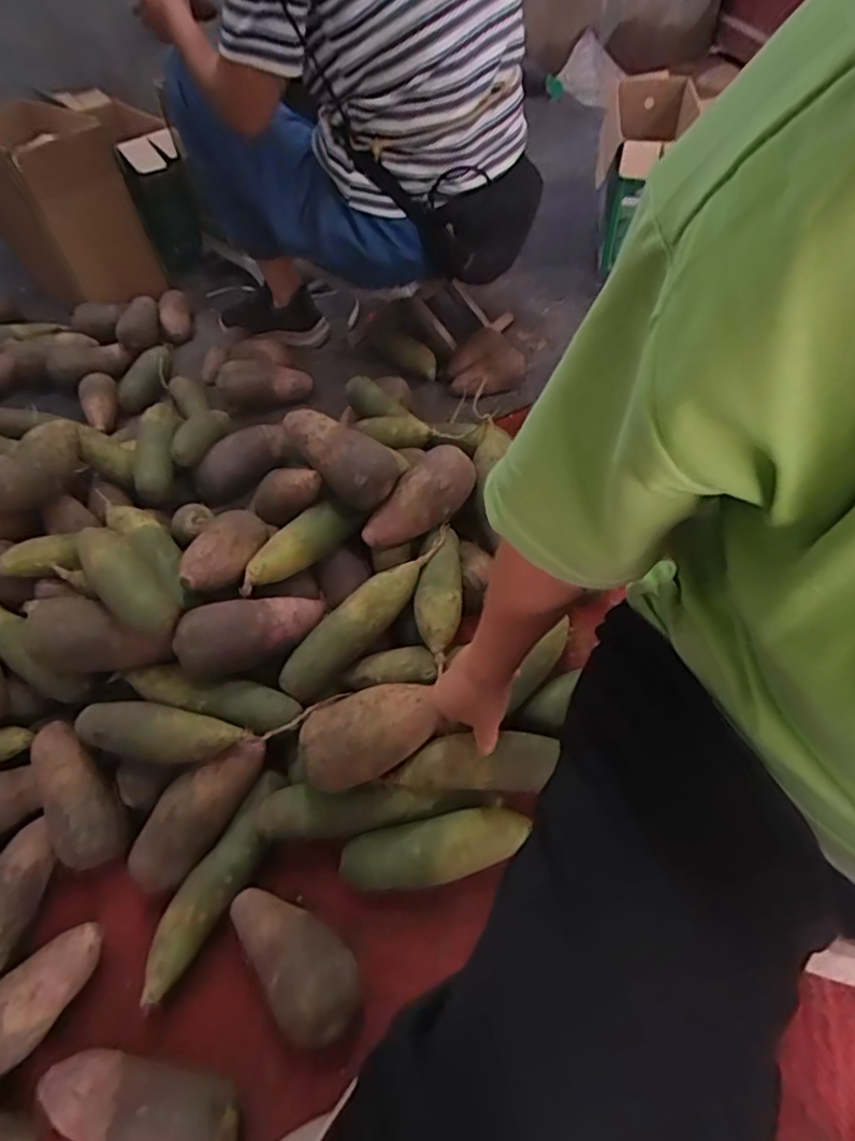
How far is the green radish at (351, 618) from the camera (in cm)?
72.5
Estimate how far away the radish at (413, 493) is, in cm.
75.7
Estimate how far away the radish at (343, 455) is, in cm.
74.9
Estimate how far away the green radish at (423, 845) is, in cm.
61.6
